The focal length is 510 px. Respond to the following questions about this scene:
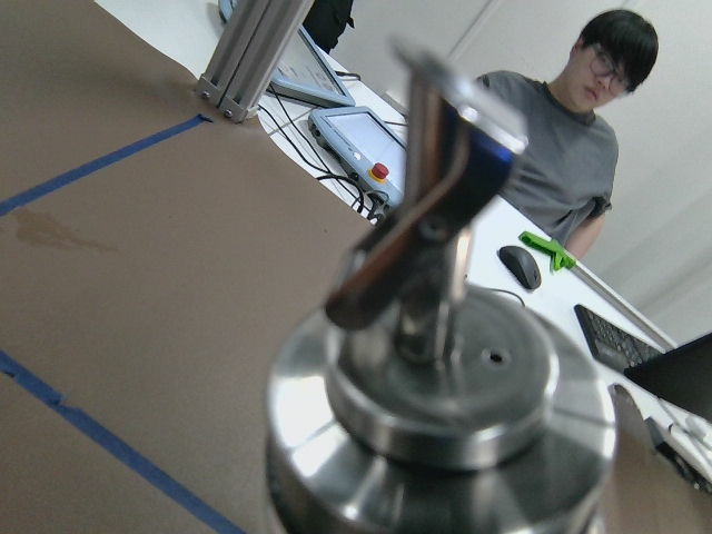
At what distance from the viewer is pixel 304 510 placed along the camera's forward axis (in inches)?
4.70

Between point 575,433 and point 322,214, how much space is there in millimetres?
486

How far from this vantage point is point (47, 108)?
449 mm

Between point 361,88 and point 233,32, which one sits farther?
point 361,88

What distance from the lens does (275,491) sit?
0.128m

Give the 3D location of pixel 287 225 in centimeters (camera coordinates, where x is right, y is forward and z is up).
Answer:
(-7.3, 53.8, 4.2)

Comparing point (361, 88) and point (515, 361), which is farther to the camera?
point (361, 88)

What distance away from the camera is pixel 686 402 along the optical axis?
28.04 inches

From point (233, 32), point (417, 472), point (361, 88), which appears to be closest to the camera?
point (417, 472)

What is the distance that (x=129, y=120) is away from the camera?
0.500 metres

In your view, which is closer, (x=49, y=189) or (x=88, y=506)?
(x=88, y=506)

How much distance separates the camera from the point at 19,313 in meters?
0.321

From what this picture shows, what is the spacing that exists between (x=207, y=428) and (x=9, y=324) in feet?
0.451

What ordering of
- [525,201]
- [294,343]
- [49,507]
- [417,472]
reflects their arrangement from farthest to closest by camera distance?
[525,201], [49,507], [294,343], [417,472]

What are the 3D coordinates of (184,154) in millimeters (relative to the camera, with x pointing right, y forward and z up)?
(-174, 517, 112)

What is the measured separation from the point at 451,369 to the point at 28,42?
1.809ft

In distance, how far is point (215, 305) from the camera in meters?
0.414

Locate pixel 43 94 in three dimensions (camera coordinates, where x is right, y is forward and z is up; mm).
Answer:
(-280, 459, 153)

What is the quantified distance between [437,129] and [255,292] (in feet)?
1.184

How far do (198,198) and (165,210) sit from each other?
0.043 meters

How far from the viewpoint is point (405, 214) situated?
12.0cm

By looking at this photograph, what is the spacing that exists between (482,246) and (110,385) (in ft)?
2.664

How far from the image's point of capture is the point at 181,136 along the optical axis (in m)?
0.532
